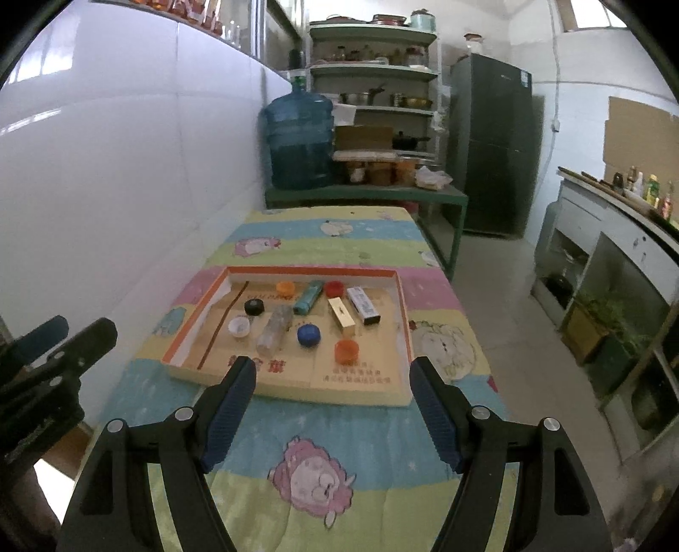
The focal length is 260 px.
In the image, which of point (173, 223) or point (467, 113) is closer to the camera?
point (173, 223)

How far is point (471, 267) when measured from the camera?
58.80 inches

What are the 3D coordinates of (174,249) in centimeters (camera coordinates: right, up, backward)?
(-30.8, 7.9, -43.1)

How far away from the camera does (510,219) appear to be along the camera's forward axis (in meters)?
1.83

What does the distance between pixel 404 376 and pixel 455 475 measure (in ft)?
0.43

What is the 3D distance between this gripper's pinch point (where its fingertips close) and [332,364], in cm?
18.7

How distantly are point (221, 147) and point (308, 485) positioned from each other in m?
0.73

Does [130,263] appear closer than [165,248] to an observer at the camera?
Yes

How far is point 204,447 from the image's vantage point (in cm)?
6.1

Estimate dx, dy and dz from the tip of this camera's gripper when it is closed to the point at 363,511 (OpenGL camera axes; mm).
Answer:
(24, -157, -38)

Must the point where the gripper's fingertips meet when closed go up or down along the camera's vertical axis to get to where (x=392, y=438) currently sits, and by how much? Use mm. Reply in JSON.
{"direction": "down", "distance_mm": 112}

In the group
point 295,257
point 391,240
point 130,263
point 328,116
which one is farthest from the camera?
point 328,116

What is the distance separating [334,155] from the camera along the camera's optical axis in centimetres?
95.8

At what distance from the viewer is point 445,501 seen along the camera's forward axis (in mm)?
165

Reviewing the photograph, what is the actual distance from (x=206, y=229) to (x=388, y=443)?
0.56 m

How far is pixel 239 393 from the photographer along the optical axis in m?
0.09

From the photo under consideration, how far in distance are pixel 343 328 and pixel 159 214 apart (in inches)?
14.70

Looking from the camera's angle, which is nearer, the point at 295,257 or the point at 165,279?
the point at 165,279

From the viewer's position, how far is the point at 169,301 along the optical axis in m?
0.41

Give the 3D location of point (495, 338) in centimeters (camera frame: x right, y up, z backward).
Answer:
(72.3, -21.6, -100.4)

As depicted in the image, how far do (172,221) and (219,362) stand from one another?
29.8 centimetres

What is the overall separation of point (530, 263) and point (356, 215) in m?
1.61

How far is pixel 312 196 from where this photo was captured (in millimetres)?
960

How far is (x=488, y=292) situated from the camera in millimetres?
1279

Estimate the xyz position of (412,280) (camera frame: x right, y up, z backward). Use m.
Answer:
(0.139, 0.016, -0.454)

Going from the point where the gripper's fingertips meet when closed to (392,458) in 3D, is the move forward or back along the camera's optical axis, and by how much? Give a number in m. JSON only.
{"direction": "forward", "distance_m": 0.080}

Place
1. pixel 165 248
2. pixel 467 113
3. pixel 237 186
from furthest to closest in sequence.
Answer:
pixel 467 113 > pixel 237 186 > pixel 165 248
